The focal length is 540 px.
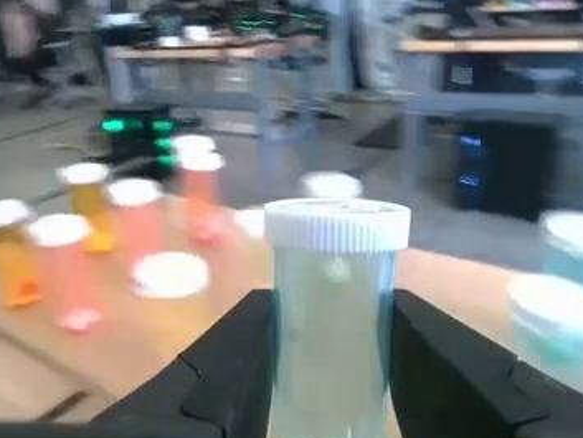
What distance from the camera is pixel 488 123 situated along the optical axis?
109.53 inches

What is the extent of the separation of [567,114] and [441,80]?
68.2 centimetres

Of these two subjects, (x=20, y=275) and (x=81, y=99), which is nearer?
(x=20, y=275)

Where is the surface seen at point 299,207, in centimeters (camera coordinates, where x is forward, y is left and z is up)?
(10.0, -0.1, 0.2)

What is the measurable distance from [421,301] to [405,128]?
3.378 m

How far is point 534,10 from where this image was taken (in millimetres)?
2778

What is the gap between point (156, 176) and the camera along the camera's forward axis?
3.791 metres

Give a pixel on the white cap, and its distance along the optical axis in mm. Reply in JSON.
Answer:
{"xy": [337, 225], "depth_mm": 93}

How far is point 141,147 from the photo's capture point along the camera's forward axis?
382.5 cm

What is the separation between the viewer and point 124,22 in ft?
12.787

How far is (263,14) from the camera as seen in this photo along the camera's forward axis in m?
3.787

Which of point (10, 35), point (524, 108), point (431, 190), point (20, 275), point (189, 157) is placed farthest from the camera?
point (10, 35)

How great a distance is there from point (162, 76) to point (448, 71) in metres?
2.046

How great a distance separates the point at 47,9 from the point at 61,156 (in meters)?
1.587

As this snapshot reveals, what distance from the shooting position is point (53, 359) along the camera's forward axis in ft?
0.885

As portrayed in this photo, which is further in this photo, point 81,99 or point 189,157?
point 81,99

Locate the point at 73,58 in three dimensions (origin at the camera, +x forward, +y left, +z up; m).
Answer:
(4.792, 1.996, 1.465)

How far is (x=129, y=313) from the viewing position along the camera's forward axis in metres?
0.301
